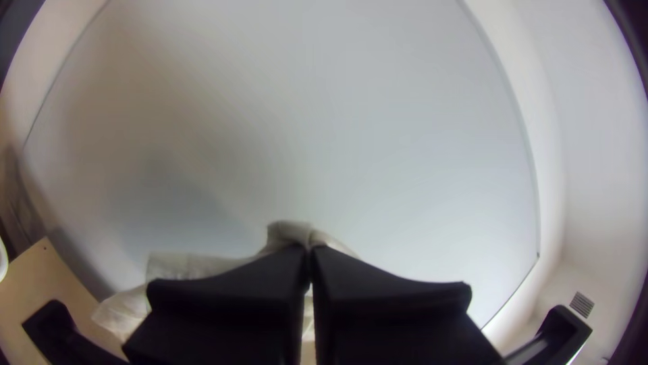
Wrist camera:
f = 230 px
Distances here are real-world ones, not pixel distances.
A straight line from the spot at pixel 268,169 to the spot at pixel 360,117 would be 94 mm long.
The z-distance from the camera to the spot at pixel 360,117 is 199 mm.
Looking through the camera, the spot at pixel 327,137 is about 199 mm away.
